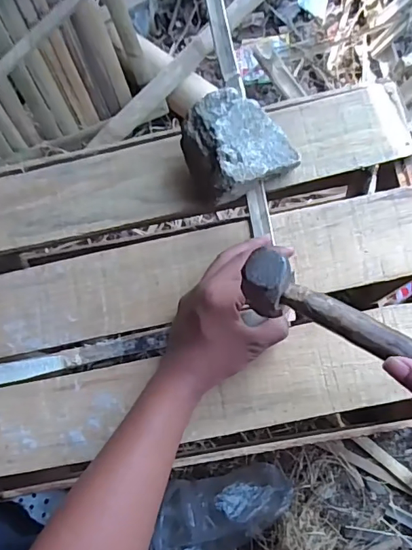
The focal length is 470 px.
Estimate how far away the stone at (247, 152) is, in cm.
48.5
